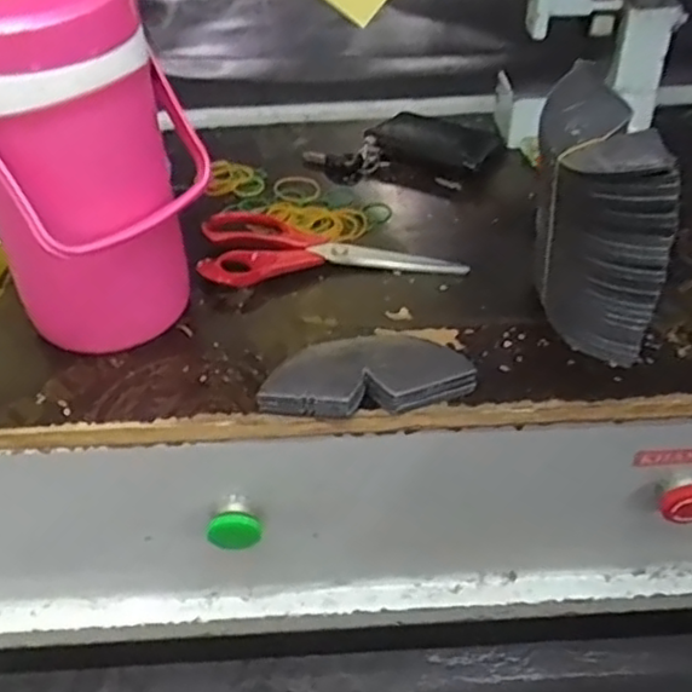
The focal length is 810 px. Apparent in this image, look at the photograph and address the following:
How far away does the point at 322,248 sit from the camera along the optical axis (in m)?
0.64

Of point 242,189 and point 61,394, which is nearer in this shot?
point 61,394

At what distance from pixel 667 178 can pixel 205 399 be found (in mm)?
311

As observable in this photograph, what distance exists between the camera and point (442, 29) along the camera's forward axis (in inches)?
66.78

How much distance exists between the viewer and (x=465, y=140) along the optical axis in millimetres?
737

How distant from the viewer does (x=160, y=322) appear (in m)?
0.57

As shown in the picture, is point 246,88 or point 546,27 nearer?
point 546,27

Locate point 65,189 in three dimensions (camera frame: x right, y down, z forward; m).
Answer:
(-0.167, -0.093, 0.479)

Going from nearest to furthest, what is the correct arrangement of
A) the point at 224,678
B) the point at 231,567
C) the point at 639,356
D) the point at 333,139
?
1. the point at 639,356
2. the point at 231,567
3. the point at 224,678
4. the point at 333,139

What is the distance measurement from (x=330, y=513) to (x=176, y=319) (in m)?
0.18

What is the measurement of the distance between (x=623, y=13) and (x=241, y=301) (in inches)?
15.71

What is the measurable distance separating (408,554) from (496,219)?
0.926ft

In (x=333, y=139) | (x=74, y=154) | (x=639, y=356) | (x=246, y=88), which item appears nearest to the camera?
(x=74, y=154)

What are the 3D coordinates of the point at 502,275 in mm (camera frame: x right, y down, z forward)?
(121, -55, 623)

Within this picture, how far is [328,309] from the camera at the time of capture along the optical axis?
597mm

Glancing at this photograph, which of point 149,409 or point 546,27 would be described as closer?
point 149,409

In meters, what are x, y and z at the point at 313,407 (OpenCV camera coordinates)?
(-0.020, 0.038, 0.507)

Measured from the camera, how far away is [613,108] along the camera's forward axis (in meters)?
0.51

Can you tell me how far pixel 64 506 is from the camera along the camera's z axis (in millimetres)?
635

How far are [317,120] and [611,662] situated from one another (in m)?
0.59

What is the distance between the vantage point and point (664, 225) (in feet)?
1.51

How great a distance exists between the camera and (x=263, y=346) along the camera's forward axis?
0.58 metres

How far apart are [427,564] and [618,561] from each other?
0.16m
